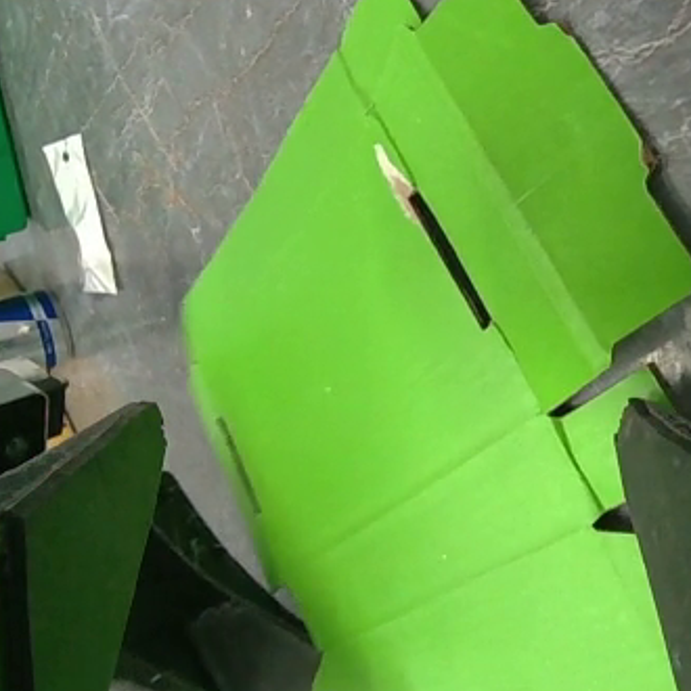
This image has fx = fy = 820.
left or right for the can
Left.
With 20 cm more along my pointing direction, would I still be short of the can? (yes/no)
Yes.
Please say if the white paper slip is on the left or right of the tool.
Left.
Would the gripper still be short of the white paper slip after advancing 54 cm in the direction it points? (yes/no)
No.
